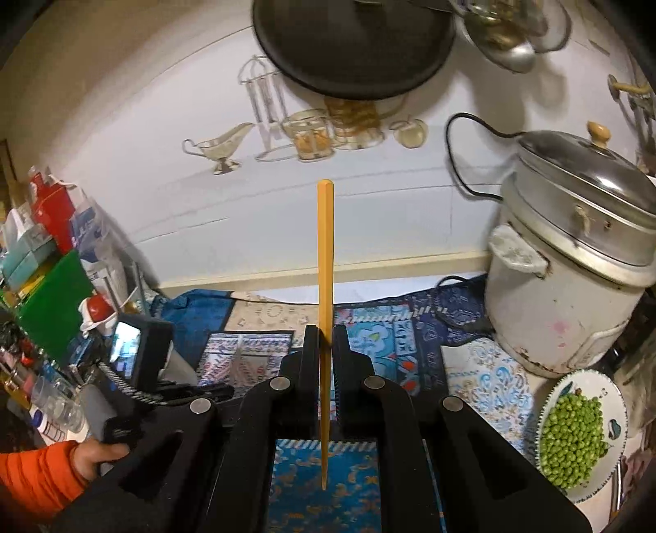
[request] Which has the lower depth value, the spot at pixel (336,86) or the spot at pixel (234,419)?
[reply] the spot at pixel (234,419)
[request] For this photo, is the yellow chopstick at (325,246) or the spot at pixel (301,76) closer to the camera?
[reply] the yellow chopstick at (325,246)
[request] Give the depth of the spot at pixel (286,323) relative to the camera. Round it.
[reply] about 17 inches
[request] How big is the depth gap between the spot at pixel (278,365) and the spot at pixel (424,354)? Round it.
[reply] about 2 inches
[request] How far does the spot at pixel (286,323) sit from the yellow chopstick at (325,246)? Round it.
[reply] about 14 inches
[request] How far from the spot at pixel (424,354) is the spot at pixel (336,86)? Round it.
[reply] about 14 inches
